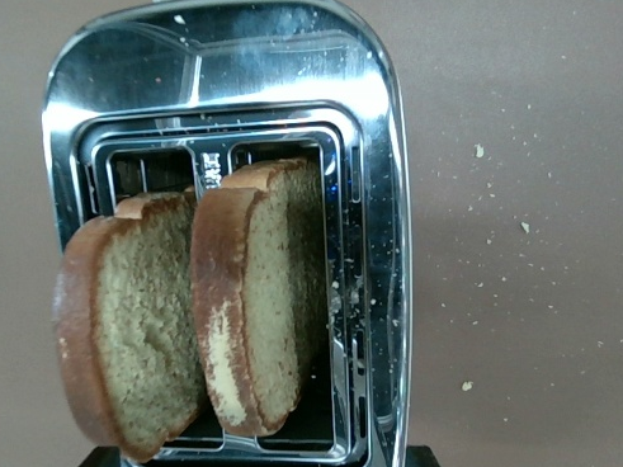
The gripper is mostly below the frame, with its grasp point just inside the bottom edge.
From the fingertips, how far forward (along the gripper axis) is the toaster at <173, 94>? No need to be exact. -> Roughly 4 cm ahead of the tips.
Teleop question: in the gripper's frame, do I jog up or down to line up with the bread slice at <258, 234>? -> Move the gripper up.
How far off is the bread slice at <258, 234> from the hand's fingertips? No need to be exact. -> 8 cm, roughly.
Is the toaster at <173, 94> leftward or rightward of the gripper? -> Left.
